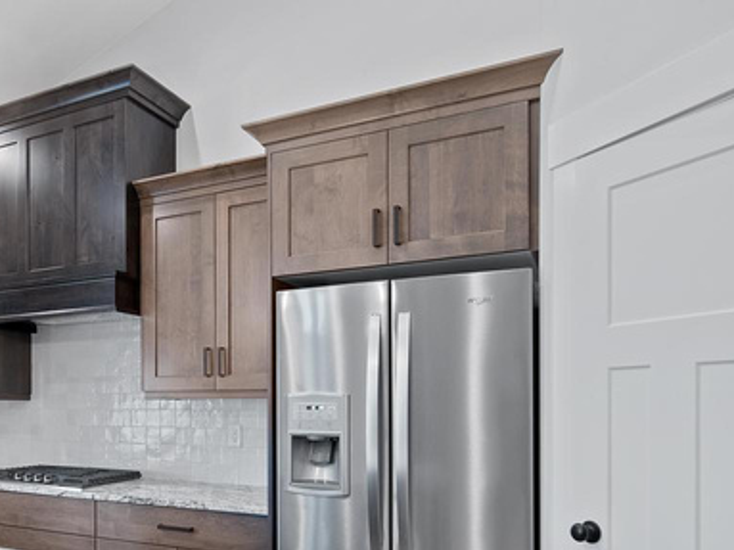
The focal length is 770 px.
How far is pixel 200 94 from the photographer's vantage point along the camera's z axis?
13.5 feet

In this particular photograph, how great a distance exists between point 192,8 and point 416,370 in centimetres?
248

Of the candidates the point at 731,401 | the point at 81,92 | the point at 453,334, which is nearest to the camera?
the point at 731,401

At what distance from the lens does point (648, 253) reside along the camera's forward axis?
2.31 m

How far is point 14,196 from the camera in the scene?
3.87 metres

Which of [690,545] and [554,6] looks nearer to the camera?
[690,545]

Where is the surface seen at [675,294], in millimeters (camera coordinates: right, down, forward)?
(736, 79, 2228)

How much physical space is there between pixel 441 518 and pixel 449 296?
737 millimetres

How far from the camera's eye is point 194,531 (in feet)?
9.83

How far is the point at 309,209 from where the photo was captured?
308 centimetres

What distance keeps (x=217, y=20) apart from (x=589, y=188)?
7.79ft

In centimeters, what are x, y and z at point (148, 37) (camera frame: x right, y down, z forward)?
(-120, -125, 429)

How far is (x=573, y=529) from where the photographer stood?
2.33m

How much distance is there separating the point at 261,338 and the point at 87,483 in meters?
1.17

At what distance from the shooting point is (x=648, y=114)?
236cm

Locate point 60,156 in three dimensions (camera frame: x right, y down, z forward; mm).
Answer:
(-1532, -591, 3777)

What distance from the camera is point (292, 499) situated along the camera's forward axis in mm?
2813

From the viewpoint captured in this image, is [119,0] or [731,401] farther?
[119,0]

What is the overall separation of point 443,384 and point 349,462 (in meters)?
0.43

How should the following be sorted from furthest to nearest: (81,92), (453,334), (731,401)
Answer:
(81,92) > (453,334) > (731,401)

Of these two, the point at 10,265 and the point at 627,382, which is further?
the point at 10,265

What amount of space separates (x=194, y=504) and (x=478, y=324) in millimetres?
1306

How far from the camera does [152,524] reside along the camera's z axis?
3071mm
